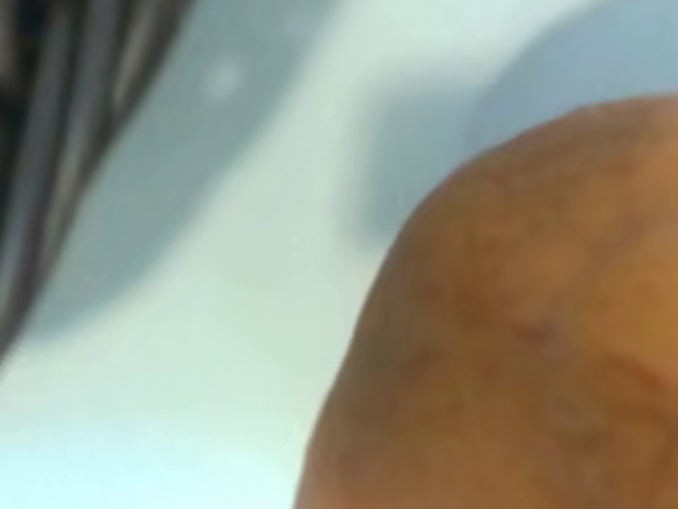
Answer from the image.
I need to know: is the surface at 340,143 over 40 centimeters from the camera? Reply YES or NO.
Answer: NO
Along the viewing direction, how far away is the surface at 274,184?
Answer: Approx. 17.3 centimeters
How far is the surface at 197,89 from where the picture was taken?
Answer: Approx. 17.3 centimeters
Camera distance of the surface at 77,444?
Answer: Approx. 17.6 centimeters
